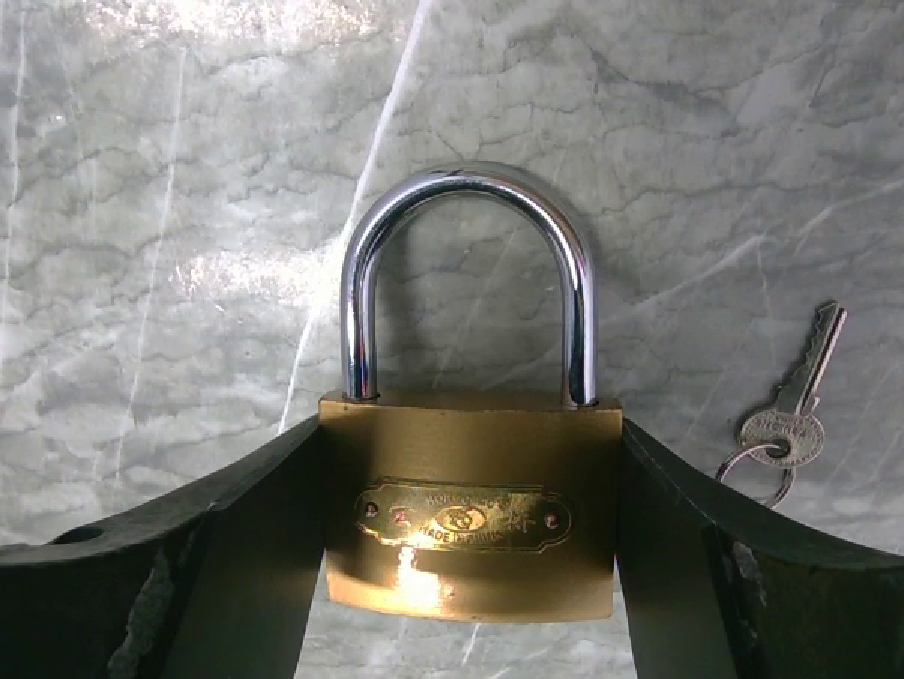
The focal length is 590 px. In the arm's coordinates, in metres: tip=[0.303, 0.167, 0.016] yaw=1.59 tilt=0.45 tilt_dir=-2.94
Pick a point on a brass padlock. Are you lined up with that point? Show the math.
Brass padlock: pixel (472, 502)
Spot straight below the gripper: (470, 426)
Gap right in the image ≈ 0.005 m
Gap up in the image ≈ 0.001 m
Image right, in the arm's axes = (cos(yaw), sin(yaw)) = (cos(1.59), sin(1.59)) = (-0.019, 1.000)
Image up, in the arm's axes = (-sin(yaw), cos(yaw)) = (-1.000, -0.019)
Move = gap right * image right + gap up * image up = 0.005 * (-0.019, 1.000) + 0.001 * (-1.000, -0.019) = (-0.001, 0.005) m
New position = tip + move = (0.303, 0.167) + (-0.001, 0.005) = (0.302, 0.172) m
Distance to move = sqrt((-0.001)^2 + 0.005^2) = 0.005 m
Lined up (within 0.02 m)? 0.005 < 0.02, so yes
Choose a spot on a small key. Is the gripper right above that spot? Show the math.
Small key: pixel (789, 424)
Spot straight below the gripper: (470, 426)
Gap right in the image ≈ 0.079 m
Gap up in the image ≈ 0.002 m
Image right, in the arm's axes = (cos(yaw), sin(yaw)) = (cos(1.59), sin(1.59)) = (-0.019, 1.000)
Image up, in the arm's axes = (-sin(yaw), cos(yaw)) = (-1.000, -0.019)
Move = gap right * image right + gap up * image up = 0.079 * (-0.019, 1.000) + 0.002 * (-1.000, -0.019) = (-0.004, 0.079) m
New position = tip + move = (0.303, 0.167) + (-0.004, 0.079) = (0.299, 0.246) m
Distance to move = sqrt((-0.004)^2 + 0.079^2) = 0.079 m
Lined up (within 0.02 m)? 0.079 >= 0.02, so no
